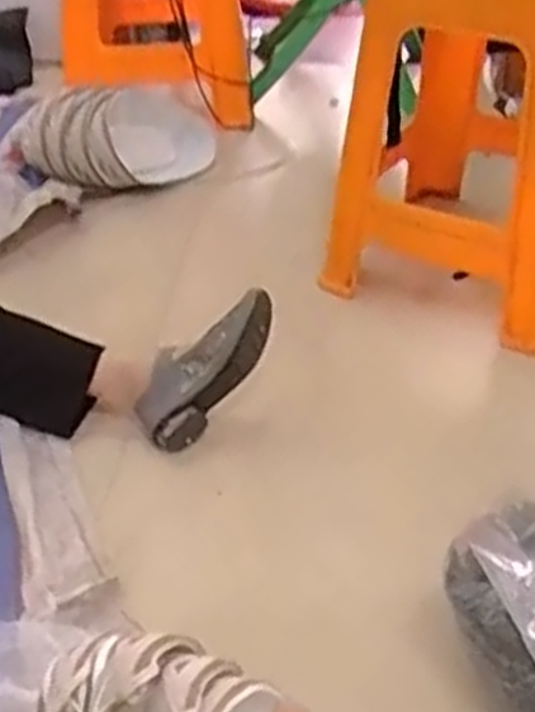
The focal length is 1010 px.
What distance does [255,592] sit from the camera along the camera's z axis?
1.074m

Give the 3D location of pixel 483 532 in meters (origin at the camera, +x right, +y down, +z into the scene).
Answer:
(0.191, 0.156, 0.883)

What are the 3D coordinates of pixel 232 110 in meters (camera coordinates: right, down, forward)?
(-0.072, -0.501, 2.102)

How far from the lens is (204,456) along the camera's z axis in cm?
124.4

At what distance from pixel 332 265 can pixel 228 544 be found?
581 mm

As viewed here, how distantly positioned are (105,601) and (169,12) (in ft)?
5.576

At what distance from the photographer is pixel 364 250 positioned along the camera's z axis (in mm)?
1563

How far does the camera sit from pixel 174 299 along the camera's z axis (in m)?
1.727

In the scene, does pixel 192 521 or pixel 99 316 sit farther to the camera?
pixel 99 316

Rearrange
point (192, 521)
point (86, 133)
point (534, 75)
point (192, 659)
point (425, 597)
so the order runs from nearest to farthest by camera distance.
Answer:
point (192, 659), point (425, 597), point (192, 521), point (534, 75), point (86, 133)

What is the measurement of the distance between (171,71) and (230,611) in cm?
134.2

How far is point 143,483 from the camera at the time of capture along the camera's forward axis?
120.1cm

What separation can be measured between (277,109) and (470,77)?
76.6 centimetres

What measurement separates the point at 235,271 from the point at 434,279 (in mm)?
397

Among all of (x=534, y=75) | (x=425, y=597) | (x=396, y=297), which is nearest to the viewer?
(x=425, y=597)

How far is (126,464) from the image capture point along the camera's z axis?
4.001ft

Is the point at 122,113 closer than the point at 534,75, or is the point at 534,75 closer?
the point at 534,75

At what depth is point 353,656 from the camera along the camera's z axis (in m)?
0.999

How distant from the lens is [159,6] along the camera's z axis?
2354mm

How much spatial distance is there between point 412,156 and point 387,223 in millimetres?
275

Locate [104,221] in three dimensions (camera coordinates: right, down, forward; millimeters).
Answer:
(-289, -238, 1799)

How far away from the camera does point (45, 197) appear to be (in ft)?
5.658

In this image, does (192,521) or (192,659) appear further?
(192,521)
